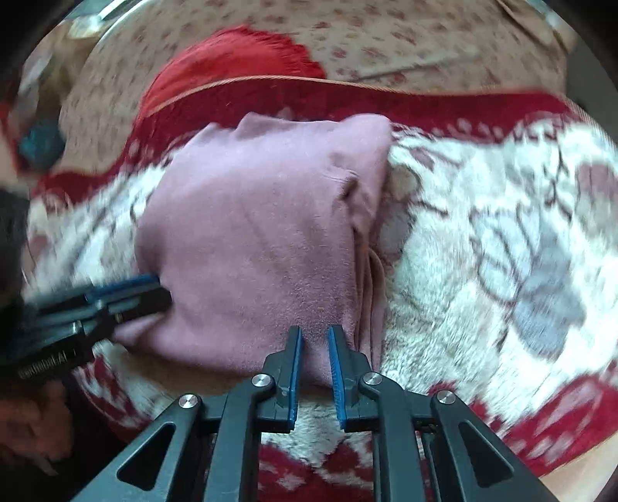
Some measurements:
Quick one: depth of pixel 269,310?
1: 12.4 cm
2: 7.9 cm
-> 1
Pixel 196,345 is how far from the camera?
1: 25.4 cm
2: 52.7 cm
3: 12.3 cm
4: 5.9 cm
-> 3
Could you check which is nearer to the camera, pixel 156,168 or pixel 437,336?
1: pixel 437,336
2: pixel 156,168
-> 1
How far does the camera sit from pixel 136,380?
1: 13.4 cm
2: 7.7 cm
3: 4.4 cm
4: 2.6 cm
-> 1
